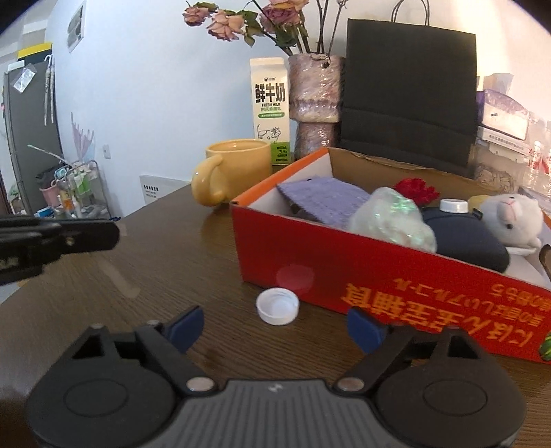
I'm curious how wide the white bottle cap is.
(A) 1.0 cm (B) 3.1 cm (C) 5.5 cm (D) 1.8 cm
B
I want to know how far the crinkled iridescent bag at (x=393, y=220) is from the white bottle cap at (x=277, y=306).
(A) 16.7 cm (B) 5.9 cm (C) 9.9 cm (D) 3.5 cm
C
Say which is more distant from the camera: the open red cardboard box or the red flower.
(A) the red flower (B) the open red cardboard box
A
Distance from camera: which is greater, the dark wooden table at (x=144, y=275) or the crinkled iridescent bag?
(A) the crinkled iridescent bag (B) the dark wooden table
B
